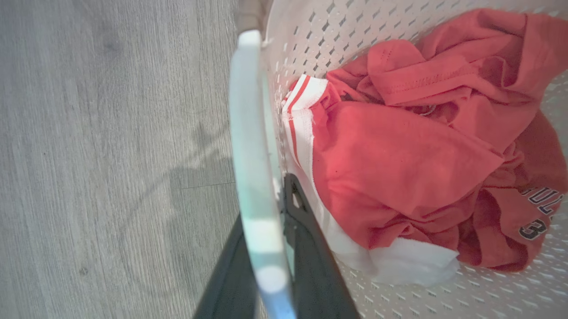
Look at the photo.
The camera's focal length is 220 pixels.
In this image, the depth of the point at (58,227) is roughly 9.2in.
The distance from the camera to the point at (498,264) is 6.5in.
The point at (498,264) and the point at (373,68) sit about 7.4in from each other.
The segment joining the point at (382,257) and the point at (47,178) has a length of 13.9in.
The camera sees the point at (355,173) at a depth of 6.6in.
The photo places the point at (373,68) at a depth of 6.8in.
